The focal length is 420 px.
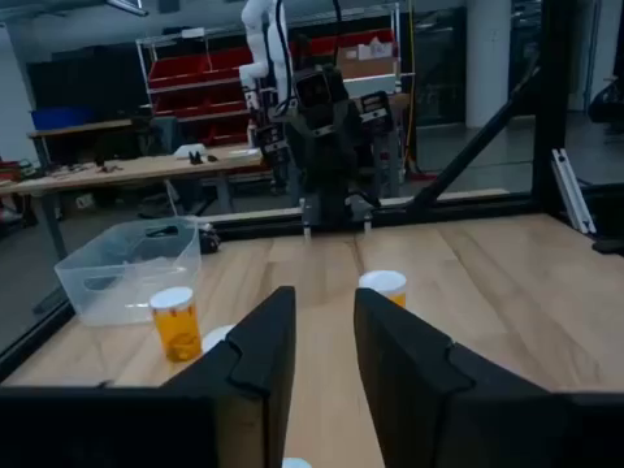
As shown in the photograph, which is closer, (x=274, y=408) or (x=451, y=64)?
(x=274, y=408)

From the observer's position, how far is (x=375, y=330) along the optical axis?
8.6 centimetres

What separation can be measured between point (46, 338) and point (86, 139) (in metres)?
3.96

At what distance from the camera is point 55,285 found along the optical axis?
120.57 inches

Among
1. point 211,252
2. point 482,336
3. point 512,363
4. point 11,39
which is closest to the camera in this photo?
point 512,363

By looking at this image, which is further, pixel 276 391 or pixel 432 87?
pixel 432 87

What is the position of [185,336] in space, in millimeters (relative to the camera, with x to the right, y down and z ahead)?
(-130, 105, 425)

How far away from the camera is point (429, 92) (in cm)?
507.2

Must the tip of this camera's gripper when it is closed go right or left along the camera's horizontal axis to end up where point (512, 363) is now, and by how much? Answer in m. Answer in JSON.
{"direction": "right", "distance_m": 0.175}

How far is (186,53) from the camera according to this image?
14.467 ft

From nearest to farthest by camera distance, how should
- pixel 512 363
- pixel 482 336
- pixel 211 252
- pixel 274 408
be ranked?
pixel 274 408, pixel 512 363, pixel 482 336, pixel 211 252

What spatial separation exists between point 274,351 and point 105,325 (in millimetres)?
520

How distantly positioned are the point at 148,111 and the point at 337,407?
178.46 inches

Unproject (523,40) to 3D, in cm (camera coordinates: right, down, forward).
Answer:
(238.9, -218.9, 485.3)

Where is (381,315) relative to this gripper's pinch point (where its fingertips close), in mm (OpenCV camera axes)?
(9, -3, -22)

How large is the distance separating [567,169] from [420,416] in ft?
2.60

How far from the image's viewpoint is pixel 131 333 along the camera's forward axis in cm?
49.1

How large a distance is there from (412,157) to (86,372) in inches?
170.48

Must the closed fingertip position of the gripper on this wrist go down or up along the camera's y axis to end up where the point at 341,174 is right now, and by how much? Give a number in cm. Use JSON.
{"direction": "up", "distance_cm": 12.3}

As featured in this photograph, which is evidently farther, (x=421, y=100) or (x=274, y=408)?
(x=421, y=100)

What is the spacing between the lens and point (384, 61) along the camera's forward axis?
2.80 metres

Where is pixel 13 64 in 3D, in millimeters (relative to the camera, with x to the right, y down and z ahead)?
(-3270, -1859, 4443)

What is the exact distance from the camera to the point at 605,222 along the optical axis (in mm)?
859

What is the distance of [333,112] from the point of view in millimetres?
577

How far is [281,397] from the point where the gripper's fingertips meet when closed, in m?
0.04

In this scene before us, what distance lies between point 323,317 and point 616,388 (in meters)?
0.28

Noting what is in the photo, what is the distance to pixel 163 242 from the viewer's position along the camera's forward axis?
0.69 metres
